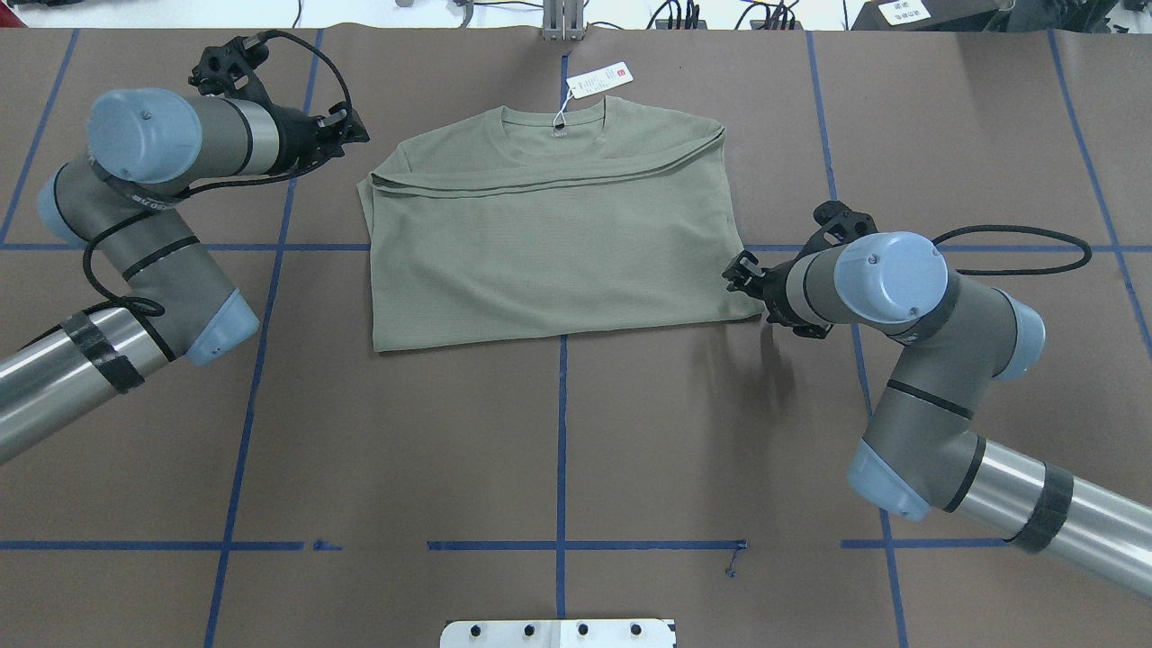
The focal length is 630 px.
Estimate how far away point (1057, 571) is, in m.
0.76
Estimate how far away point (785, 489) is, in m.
0.79
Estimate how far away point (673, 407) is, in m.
0.82
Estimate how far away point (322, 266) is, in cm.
88.6
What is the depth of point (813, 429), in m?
0.81
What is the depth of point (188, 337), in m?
0.60
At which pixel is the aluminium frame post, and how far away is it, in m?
(562, 20), 0.991 m
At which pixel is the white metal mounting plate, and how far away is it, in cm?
(610, 633), 70.8 cm
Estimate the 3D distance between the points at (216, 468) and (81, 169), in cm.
39.3
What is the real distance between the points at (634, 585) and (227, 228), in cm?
74.0
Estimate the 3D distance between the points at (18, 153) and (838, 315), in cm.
115.9
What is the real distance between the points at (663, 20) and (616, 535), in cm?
90.0
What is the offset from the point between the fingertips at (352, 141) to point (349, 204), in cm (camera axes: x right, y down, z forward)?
-3.8, 6.5, 9.6
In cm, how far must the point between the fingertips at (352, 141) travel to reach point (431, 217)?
14.1
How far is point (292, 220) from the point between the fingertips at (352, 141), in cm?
16.5
